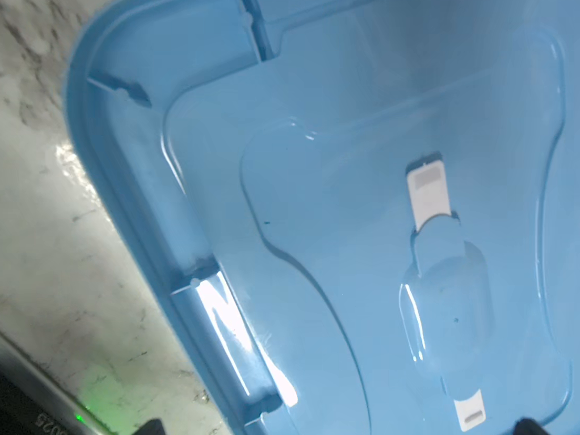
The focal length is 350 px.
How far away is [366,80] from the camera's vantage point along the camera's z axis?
0.143 meters

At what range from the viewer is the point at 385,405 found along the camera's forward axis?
19.2cm

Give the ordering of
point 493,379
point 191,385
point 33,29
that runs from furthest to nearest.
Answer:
point 493,379, point 191,385, point 33,29

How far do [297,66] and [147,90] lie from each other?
0.178 ft

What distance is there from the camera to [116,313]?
0.521ft

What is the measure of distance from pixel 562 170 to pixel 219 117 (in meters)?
0.171

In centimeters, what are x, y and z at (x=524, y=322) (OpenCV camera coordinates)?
(14.1, 5.9, 19.2)

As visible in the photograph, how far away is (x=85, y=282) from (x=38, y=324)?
0.99 inches

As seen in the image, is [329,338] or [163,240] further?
[329,338]

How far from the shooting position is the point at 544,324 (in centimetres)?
19.6

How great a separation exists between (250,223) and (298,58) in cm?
6.3

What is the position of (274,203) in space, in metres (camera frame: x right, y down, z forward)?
(-0.005, -0.005, 0.152)

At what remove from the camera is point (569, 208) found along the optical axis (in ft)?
0.577

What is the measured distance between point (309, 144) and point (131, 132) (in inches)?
2.59

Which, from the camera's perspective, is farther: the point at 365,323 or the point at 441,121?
the point at 365,323

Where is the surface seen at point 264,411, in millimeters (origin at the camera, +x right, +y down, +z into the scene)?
(-12, 91, 175)

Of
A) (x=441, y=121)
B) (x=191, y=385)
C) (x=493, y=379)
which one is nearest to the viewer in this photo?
(x=441, y=121)

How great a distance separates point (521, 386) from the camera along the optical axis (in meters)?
0.207

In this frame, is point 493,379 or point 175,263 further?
point 493,379

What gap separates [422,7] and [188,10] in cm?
8.8

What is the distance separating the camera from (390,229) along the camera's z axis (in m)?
0.162

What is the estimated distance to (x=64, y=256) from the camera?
150mm

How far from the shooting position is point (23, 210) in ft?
0.471
